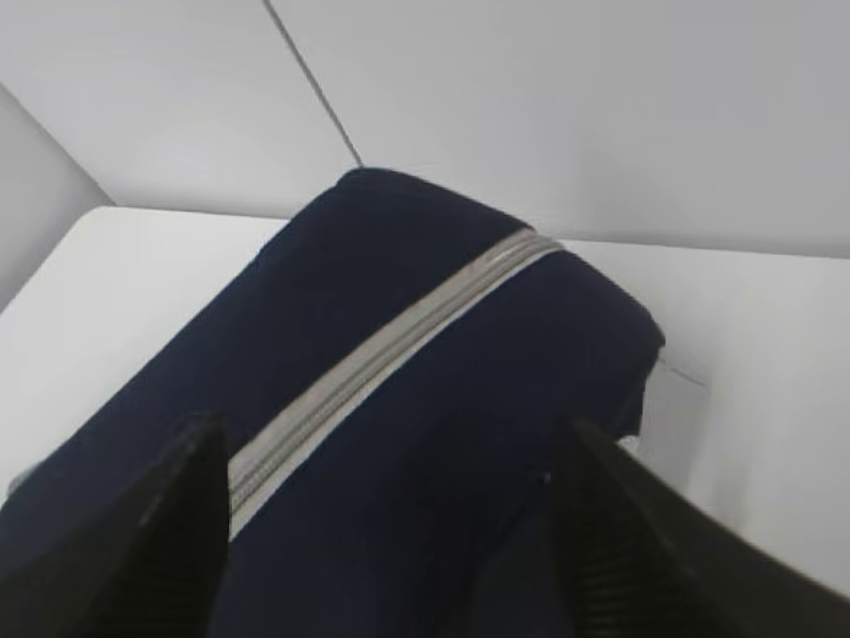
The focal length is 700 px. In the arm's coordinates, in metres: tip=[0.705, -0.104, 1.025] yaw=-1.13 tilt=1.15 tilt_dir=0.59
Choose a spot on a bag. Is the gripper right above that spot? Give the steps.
Bag: at (404, 475)
Where the gripper would land: (461, 585)
Offset right in the picture ≈ -0.009 m
Offset up in the picture ≈ 0.023 m
Picture right, in the arm's axes = (cos(yaw), sin(yaw)) = (cos(-1.13), sin(-1.13)) = (0.427, -0.904)
Picture up, in the arm's axes = (-sin(yaw), cos(yaw)) = (0.904, 0.427)
Move = offset right × picture right + offset up × picture up = -0.009 × (0.427, -0.904) + 0.023 × (0.904, 0.427) = (0.017, 0.018) m
Target = tip + move = (0.705, -0.104) + (0.017, 0.018) = (0.722, -0.086) m
Length of the move = √(0.017² + 0.018²) = 0.025 m
Lined up (within 0.02 m)? 0.025 ≥ 0.02, so no
